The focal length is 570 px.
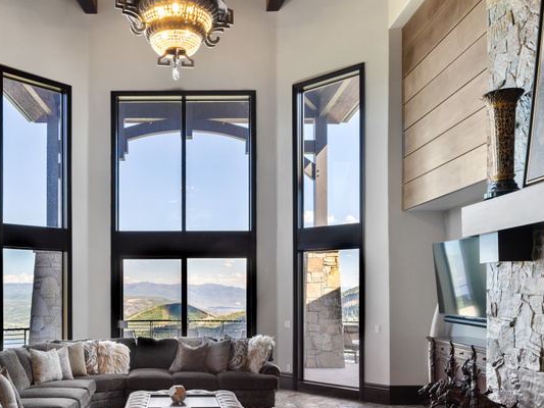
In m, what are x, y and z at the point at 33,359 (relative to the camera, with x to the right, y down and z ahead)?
(-2.70, 1.76, 6.02)

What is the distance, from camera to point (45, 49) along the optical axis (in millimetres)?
8425

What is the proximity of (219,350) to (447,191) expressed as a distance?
334cm

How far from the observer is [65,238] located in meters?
8.39

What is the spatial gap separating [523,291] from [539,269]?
25cm

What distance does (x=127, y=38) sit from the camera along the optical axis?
912cm

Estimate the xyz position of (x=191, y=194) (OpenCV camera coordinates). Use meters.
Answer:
(-1.32, -0.15, 9.10)

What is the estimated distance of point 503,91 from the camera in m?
4.34

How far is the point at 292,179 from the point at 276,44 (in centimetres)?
221

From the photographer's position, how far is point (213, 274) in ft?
29.5

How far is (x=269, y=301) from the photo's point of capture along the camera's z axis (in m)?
8.95

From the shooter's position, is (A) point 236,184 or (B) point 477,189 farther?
(A) point 236,184

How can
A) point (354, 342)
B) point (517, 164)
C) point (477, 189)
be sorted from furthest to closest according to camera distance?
point (354, 342)
point (477, 189)
point (517, 164)

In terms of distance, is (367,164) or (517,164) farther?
(367,164)

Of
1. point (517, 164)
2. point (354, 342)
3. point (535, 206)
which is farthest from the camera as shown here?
point (354, 342)

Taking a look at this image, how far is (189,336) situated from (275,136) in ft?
11.3

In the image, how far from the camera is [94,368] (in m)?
6.81

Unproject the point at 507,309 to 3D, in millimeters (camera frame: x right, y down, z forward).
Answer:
(1799, 833, 4669)

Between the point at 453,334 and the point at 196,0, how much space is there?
15.8ft

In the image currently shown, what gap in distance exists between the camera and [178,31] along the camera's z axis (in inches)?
187

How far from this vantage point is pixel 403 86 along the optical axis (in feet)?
26.7

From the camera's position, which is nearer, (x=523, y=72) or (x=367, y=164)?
(x=523, y=72)

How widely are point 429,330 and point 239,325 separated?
2.82 metres
